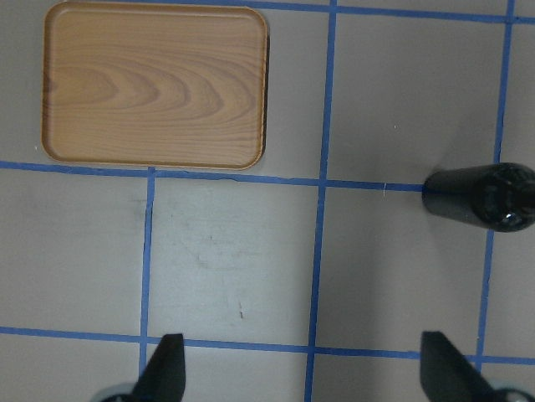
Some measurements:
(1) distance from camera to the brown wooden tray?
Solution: 53.6 cm.
